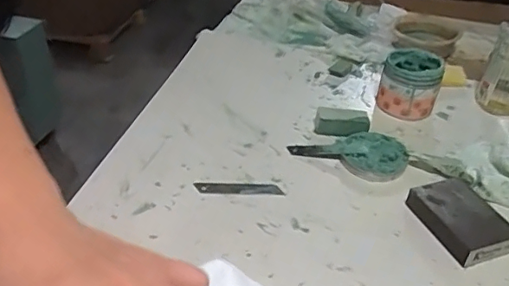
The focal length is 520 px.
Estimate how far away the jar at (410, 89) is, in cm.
73.9
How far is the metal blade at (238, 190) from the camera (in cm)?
59.9
